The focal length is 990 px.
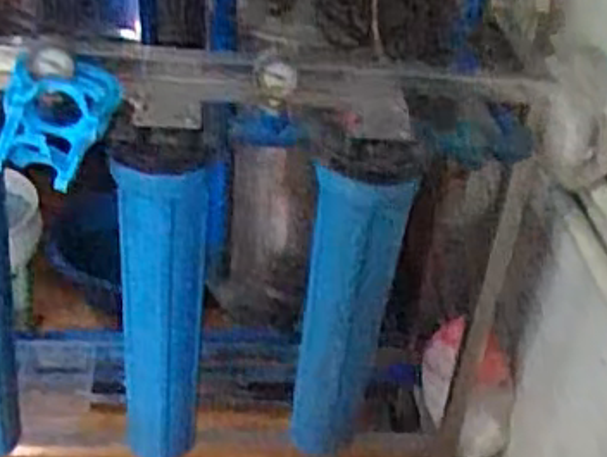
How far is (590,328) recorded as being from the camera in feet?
5.039

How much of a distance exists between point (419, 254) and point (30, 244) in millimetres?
919

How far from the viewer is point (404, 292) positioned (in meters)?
1.796

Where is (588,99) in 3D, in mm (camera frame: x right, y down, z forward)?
(392, -177, 1352)

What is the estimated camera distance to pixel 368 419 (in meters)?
1.887

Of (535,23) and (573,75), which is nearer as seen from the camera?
(573,75)

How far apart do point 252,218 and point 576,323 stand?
64.4 centimetres

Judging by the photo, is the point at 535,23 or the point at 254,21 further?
the point at 254,21

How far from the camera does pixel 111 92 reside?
1.201 metres

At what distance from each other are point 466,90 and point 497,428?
2.375 feet

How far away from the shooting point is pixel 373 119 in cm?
125.9

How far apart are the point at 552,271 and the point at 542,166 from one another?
219 millimetres

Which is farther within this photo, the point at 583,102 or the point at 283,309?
the point at 283,309

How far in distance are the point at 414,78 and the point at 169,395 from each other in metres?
0.618

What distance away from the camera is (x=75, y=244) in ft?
7.303

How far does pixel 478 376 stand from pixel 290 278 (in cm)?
42.8

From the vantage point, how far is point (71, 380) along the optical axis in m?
1.856

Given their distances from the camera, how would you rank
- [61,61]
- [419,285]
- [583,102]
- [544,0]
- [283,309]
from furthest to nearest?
[283,309] > [419,285] > [544,0] > [583,102] > [61,61]

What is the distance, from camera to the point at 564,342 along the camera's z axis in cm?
159.9

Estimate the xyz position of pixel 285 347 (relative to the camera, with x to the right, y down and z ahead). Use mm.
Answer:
(-35, 234, 1931)

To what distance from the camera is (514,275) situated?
163.5 cm

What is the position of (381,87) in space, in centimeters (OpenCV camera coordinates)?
(10.1, -18.0, 126.6)

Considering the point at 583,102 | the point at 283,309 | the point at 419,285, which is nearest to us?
the point at 583,102
